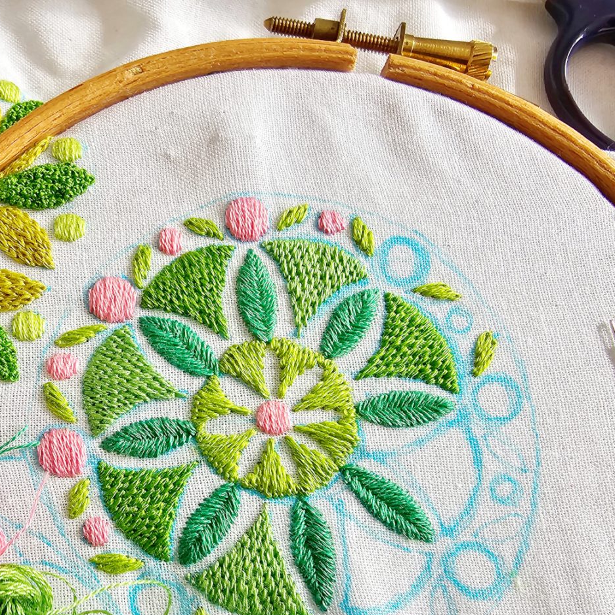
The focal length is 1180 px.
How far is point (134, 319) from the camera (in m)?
0.250
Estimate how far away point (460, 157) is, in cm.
26.2
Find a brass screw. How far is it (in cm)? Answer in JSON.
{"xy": [396, 44], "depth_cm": 28.1}
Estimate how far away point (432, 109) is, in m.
0.266
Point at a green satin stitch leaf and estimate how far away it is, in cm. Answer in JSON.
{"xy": [314, 552], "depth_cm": 23.6}
